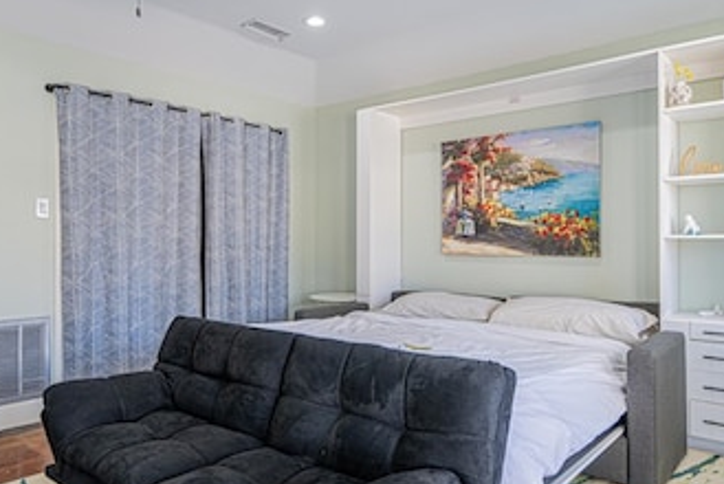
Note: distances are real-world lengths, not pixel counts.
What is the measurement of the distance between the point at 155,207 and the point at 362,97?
2.04 metres

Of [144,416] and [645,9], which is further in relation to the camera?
[645,9]

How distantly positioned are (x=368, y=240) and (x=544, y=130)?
59.7 inches

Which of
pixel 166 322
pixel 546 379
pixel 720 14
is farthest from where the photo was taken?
pixel 166 322

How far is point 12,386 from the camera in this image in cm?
346

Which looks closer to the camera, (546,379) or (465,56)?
(546,379)

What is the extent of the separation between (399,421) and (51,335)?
107 inches

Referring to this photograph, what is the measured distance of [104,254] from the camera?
12.4ft

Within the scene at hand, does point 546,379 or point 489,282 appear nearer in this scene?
point 546,379

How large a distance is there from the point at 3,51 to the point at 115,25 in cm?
71

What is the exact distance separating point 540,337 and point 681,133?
4.97 feet

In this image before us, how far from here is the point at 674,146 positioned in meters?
3.54

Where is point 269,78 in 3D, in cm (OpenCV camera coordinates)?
(-78, -137, 485)

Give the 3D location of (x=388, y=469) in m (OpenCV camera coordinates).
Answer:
(0.08, 0.70, 1.82)

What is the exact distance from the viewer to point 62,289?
364cm

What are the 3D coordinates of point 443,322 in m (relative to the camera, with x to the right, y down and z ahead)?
(0.51, 0.51, 3.74)

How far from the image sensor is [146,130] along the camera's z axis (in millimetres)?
3978

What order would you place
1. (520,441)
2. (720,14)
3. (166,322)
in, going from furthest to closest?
(166,322)
(720,14)
(520,441)

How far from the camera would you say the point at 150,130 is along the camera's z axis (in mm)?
3999

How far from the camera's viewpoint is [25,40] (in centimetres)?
350

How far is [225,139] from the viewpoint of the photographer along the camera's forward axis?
14.7 feet

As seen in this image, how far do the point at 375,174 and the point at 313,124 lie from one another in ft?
3.56

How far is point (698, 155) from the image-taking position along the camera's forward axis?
11.5 feet
